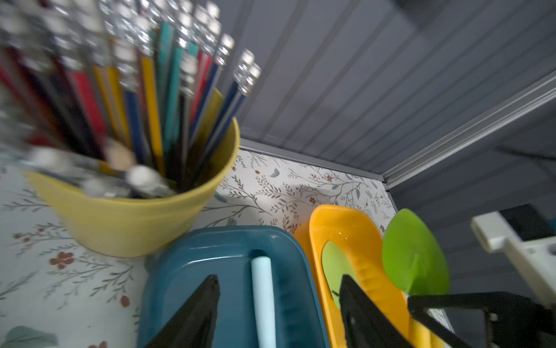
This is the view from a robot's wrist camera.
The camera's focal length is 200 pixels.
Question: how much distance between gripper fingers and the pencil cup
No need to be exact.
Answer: 0.09 m

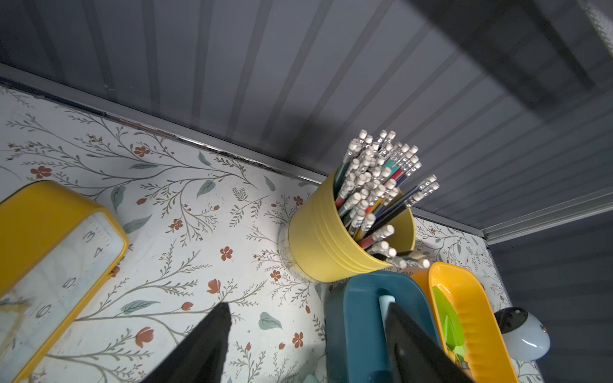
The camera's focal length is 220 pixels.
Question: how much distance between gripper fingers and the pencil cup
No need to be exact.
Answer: 0.14 m

